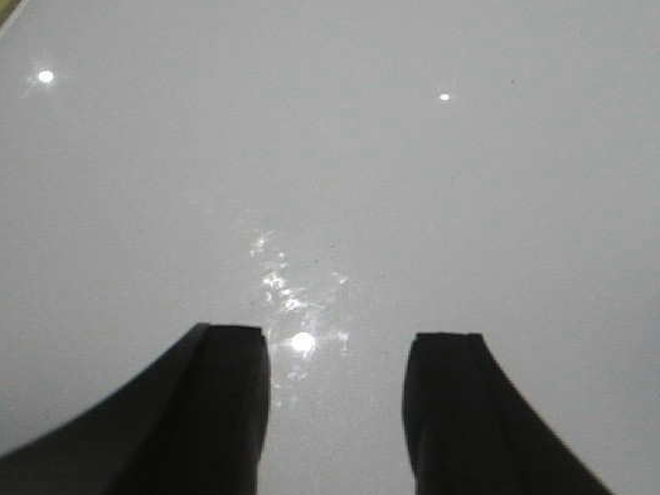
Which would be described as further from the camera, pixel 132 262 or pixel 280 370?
pixel 132 262

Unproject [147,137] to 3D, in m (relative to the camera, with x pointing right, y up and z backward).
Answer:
(-0.145, 0.087, -0.494)

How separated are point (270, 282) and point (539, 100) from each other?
0.301 meters

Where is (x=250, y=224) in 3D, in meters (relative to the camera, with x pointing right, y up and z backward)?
(-0.057, 0.016, -0.438)

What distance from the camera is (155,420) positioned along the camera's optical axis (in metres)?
0.083

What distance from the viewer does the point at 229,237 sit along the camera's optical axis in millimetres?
430

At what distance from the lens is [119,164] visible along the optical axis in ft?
1.553

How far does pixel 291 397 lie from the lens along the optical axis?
14.04 inches

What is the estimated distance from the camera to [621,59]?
58.2cm

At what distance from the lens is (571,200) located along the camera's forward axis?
1.515 feet

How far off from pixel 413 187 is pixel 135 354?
9.06 inches

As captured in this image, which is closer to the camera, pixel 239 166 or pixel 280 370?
pixel 280 370

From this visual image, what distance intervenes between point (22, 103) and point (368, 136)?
0.941ft

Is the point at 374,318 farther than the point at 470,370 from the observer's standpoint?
Yes

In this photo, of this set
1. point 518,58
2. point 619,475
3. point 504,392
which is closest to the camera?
point 504,392

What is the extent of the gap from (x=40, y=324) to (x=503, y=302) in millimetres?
289

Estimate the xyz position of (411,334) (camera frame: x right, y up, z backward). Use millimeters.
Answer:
(50, -54, -382)

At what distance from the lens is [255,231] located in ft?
1.426

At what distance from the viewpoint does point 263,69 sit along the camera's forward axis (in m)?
0.555

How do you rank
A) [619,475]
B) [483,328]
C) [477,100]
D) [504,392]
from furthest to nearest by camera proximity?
1. [477,100]
2. [483,328]
3. [619,475]
4. [504,392]

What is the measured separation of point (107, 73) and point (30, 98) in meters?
0.066

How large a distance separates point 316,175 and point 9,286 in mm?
221

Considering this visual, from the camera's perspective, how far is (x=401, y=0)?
0.638 metres
